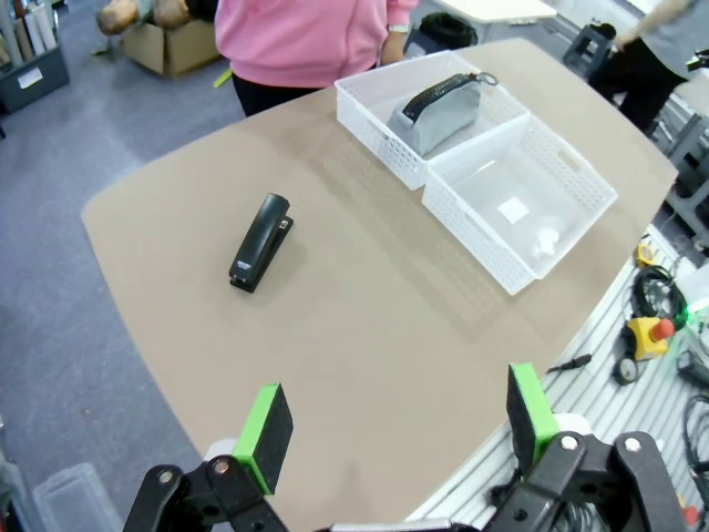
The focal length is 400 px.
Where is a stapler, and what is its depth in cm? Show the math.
Position in the image: (260, 239)
Edge pixels: (240, 288), (285, 198)
Size in pixels = √((285 - 240)² + (288 - 198)²) = 101 px
Actual size ≈ 12.2 cm
Distance = focal length · actual size / size in pixels = 400 · 12.2 / 101 = 48.3 cm
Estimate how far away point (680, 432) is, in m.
0.593
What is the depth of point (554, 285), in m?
0.554
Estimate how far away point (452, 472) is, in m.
0.408
